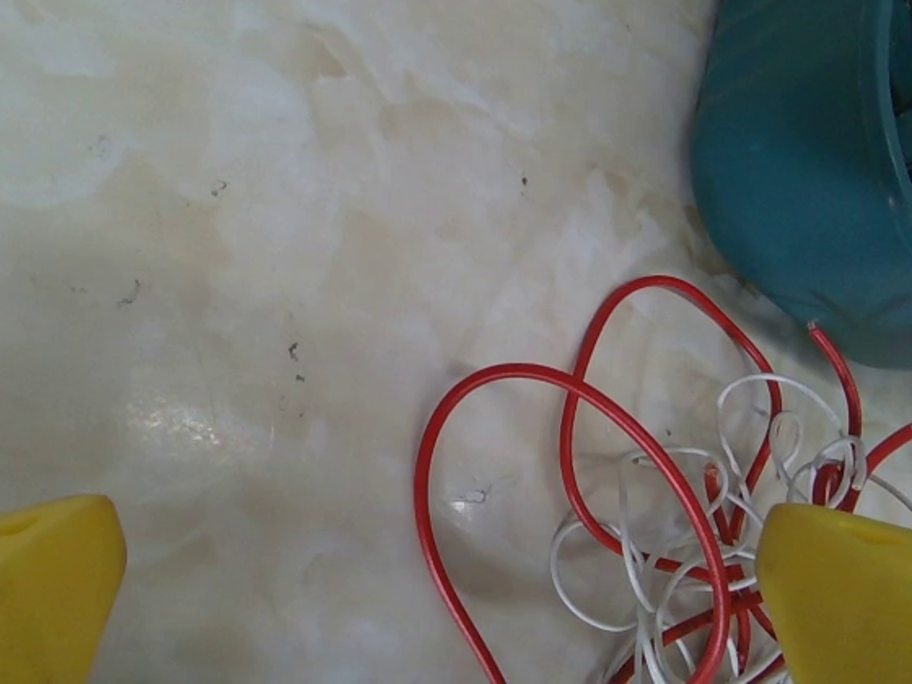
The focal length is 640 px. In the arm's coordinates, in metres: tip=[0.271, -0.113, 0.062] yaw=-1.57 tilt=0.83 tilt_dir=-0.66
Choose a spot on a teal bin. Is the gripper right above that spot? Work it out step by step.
Teal bin: at (813, 204)
Going straight down, the gripper lands at: (309, 493)
Error right in the image ≈ 0.119 m
Error up in the image ≈ 0.072 m
Image right, in the arm's axes = (cos(yaw), sin(yaw)) = (cos(-1.57), sin(-1.57)) = (0.001, -1.000)
Image up, in the arm's axes = (-sin(yaw), cos(yaw)) = (1.000, 0.001)
Move = error right × image right + error up × image up = 0.119 × (0.001, -1.000) + 0.072 × (1.000, 0.001) = (0.072, -0.119) m
Target = tip + move = (0.271, -0.113) + (0.072, -0.119) = (0.343, -0.232) m
Distance to move = √(0.072² + (-0.119)²) = 0.139 m
Lined up (within 0.02 m)? 0.139 ≥ 0.02, so no
